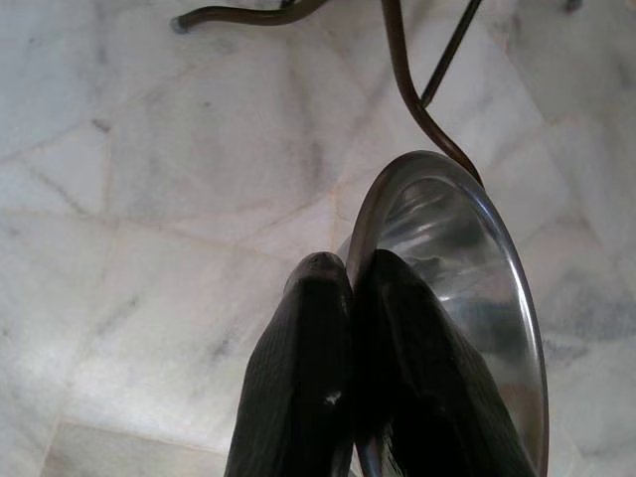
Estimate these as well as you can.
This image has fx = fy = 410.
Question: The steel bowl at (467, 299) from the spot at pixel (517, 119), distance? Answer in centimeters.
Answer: About 77.3cm

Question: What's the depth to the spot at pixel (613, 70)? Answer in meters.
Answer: About 0.849m

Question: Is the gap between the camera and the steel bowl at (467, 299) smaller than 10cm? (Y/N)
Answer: N

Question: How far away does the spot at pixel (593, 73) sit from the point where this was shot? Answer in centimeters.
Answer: About 84.4cm

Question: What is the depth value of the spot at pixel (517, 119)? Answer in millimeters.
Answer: About 817mm

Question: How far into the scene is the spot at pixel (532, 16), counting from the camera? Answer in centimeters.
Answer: About 84.5cm

